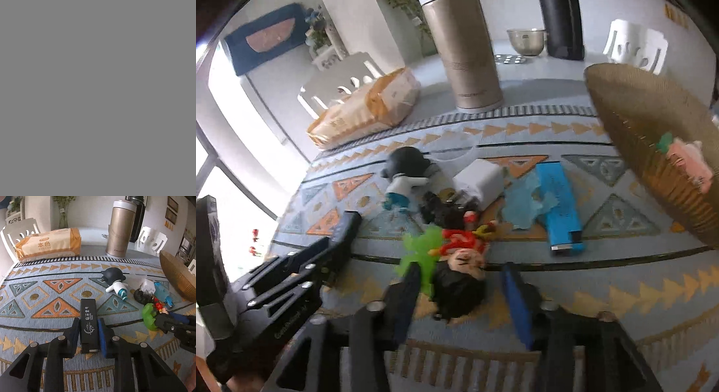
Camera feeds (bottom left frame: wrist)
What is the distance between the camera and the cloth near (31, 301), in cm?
Around 13.4 centimeters

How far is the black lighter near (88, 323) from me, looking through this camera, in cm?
Around 11.4 centimeters

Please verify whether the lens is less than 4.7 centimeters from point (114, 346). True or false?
False

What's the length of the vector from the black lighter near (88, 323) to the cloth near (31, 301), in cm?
Around 11.0 centimeters

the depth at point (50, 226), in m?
Around 0.558 meters

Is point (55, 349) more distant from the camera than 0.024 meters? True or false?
True

